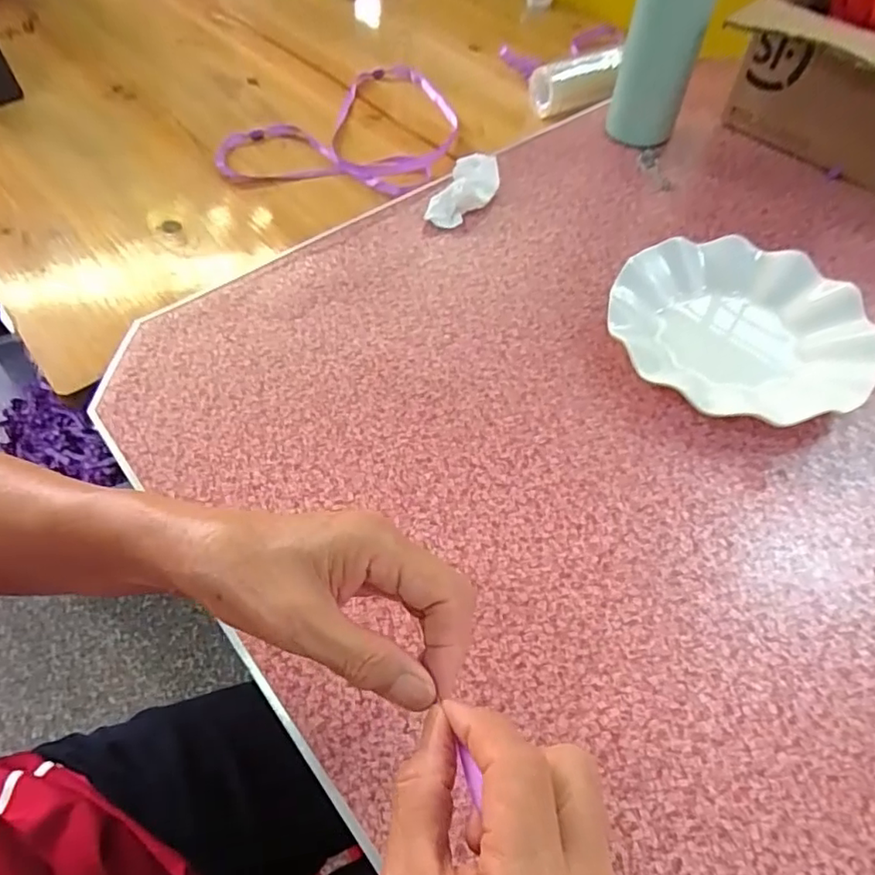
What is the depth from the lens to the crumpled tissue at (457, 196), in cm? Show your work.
Edges: (492, 155), (439, 230)
True span across the line of sight ≈ 8.5 cm
Apparent span = √((492 - 439)² + (230 - 155)²) = 92 px
Focal length ≈ 580 px
Distance = focal length × true span / apparent span = 580 × 8.5 / 92 = 53.6 cm
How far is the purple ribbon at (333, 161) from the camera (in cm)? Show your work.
Edges: (224, 180), (433, 83)
True span across the line of sight ≈ 26.7 cm
Apparent span = √((433 - 224)² + (180 - 83)²) = 230 px
Distance = focal length × true span / apparent span = 580 × 26.7 / 230 = 67.3 cm
